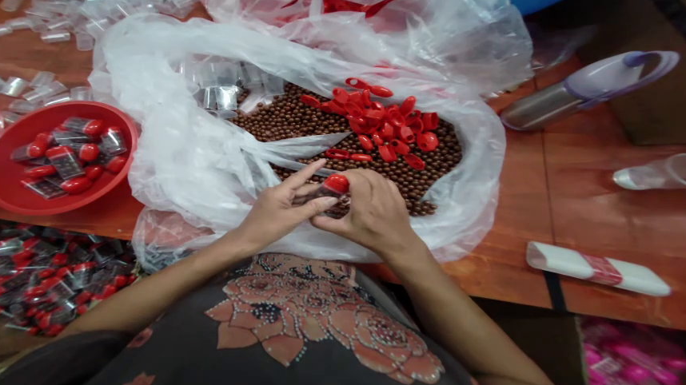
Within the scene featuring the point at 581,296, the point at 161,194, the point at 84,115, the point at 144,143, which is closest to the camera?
the point at 144,143

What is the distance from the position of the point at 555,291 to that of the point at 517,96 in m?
0.44

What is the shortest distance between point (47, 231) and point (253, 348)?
2.341ft

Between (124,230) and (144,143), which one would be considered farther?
(124,230)

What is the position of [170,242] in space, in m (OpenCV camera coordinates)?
(-0.261, 0.102, 0.338)

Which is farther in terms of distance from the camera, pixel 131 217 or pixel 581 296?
pixel 581 296

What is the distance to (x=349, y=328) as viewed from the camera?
0.685 feet

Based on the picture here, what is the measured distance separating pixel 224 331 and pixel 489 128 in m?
0.44

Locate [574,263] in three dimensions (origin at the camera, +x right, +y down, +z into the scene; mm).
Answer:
(313, 127, 482)

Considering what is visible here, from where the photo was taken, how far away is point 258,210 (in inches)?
10.45

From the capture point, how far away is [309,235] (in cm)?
35.9

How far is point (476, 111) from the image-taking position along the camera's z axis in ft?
1.32

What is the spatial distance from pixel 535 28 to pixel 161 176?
0.78 meters

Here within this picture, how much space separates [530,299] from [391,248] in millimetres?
290

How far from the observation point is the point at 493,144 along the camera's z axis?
0.41 metres

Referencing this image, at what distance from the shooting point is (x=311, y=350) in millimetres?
182

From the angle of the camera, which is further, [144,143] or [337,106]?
[337,106]

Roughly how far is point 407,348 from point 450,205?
29.2cm

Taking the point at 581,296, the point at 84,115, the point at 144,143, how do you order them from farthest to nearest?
the point at 581,296, the point at 84,115, the point at 144,143

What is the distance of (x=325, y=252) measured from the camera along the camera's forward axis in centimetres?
34.6

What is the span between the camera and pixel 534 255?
49.0 centimetres

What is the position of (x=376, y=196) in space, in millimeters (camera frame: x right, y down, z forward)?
(33, 4, 303)

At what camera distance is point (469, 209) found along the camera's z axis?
428 millimetres
